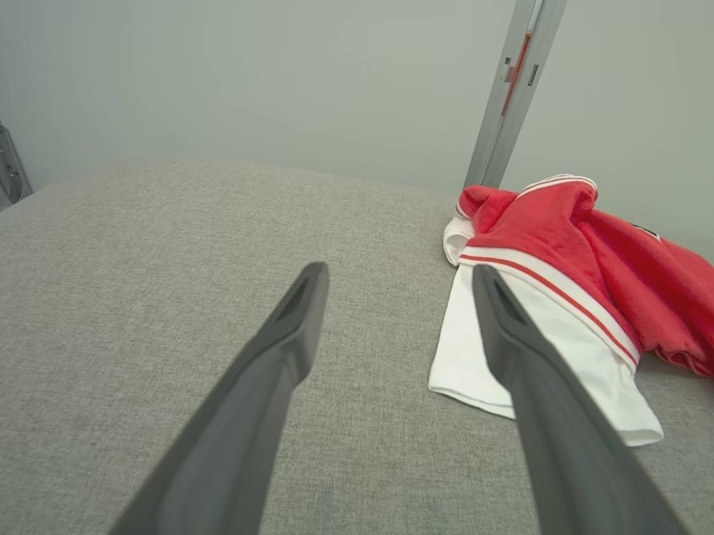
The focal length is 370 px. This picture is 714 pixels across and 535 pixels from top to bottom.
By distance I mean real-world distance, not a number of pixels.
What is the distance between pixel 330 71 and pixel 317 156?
16.3 cm

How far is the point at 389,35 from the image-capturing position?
1.948ft

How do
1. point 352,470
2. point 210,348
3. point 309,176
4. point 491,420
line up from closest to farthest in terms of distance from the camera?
point 352,470 < point 491,420 < point 210,348 < point 309,176

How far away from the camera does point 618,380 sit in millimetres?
205

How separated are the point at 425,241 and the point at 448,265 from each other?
3.6 cm

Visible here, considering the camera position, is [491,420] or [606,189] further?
[606,189]

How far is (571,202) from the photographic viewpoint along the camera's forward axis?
0.771ft

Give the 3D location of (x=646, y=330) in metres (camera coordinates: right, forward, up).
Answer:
(0.182, 0.210, -0.040)

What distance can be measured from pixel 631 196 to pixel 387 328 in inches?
29.69

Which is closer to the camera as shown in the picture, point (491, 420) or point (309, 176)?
point (491, 420)

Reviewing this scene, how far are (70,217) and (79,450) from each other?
0.737ft

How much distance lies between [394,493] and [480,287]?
0.124 meters

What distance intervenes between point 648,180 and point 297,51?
73.9 centimetres

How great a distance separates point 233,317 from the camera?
238 mm

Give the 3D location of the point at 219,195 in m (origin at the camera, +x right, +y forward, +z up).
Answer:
(-0.134, 0.364, 0.072)

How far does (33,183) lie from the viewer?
0.860m

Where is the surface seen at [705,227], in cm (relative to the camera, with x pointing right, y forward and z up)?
(78.5, 72.3, 8.8)

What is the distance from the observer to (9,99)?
74.9 centimetres

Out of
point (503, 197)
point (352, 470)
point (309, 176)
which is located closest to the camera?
point (352, 470)

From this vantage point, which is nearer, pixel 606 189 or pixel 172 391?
pixel 172 391

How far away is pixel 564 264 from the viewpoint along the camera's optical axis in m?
0.225

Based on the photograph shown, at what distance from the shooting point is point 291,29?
61.0cm

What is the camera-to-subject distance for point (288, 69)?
2.131ft
